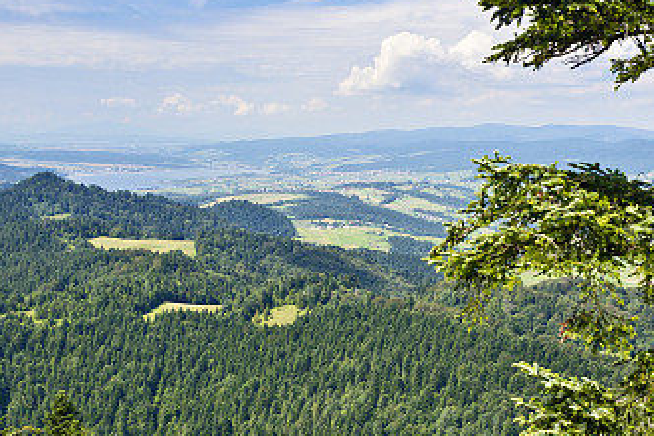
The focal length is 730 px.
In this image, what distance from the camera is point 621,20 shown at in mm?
8624

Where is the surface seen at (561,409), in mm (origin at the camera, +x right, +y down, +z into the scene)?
(2835, 2299, 8249)

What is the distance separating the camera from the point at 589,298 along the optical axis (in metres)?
8.07

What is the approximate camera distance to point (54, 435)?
6242 cm

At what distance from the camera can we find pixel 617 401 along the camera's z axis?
7.84 m

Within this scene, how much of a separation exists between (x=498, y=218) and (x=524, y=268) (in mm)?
686

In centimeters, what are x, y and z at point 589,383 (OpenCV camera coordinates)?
(316, 199, 822)

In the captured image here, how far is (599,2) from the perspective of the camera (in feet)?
28.0

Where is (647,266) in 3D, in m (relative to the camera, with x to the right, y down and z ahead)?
(3.53, 0.53, 7.55)

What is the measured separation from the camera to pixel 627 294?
8.50 meters

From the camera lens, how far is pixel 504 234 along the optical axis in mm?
8173

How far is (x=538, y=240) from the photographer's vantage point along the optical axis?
805 cm

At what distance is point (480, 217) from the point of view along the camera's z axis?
8.57m
